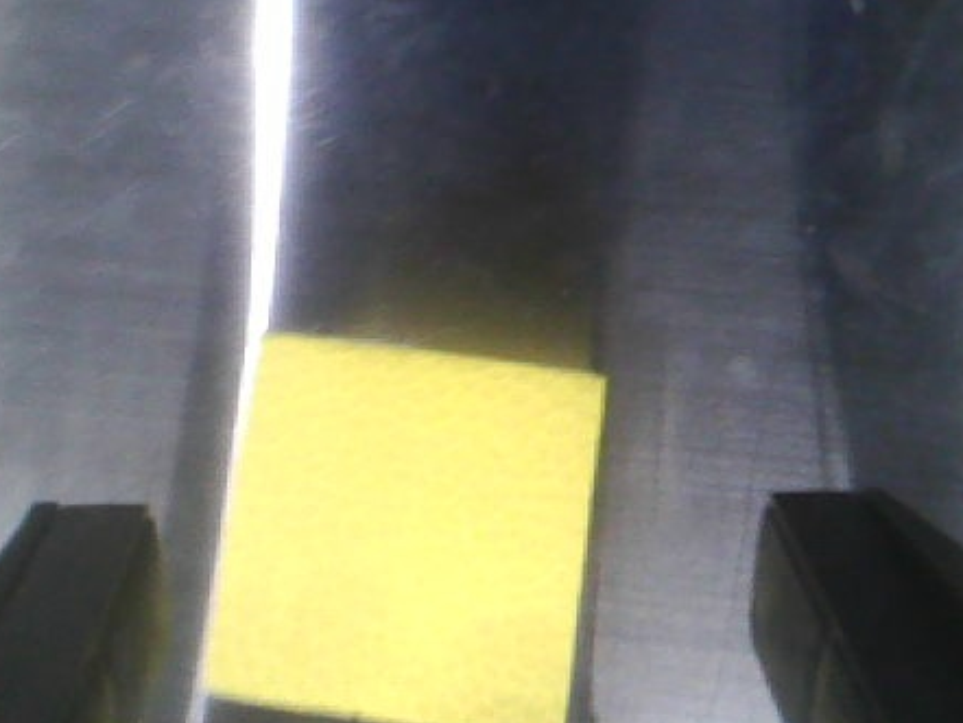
Hey, how wide's the bright yellow matte foam cube at [402, 573]?
=> 2.0in
For this image, determine the depth of the bright yellow matte foam cube at [402, 573].
=> 6.0in
